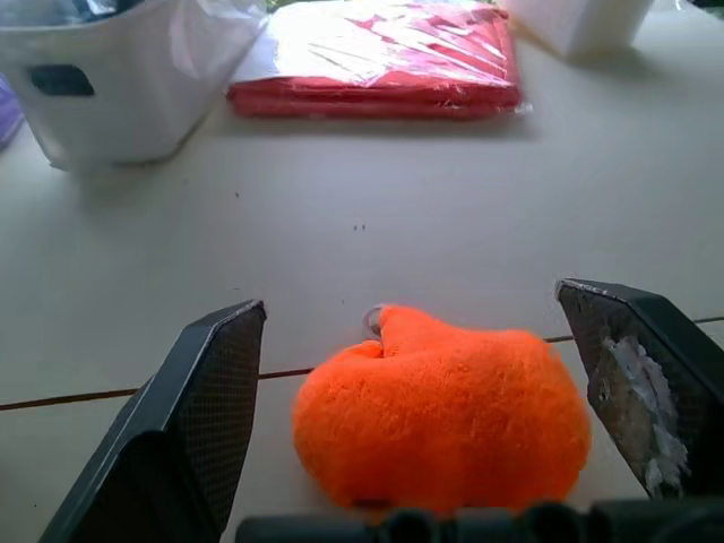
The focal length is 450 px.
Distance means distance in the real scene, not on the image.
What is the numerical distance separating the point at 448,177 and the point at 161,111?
192mm

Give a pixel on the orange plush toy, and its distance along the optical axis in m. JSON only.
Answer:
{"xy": [444, 404], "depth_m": 0.120}

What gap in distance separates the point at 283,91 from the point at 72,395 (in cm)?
22.9

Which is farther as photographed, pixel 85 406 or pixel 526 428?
pixel 85 406

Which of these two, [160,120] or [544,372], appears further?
[160,120]

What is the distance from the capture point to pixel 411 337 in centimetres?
15.5

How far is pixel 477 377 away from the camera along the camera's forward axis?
0.405 ft

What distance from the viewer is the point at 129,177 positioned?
26.1cm

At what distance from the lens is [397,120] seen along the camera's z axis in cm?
29.9

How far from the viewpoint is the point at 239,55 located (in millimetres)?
359

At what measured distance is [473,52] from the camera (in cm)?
34.4

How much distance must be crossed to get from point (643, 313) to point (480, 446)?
0.060m

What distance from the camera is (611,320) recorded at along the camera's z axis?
0.080 meters

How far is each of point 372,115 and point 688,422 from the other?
10.77 inches

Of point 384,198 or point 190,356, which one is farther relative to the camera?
point 384,198

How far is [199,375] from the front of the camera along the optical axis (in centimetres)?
6.9

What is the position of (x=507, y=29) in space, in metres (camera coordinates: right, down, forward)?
(0.130, -0.209, 0.383)

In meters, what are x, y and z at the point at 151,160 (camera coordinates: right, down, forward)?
(-0.127, -0.069, 0.276)
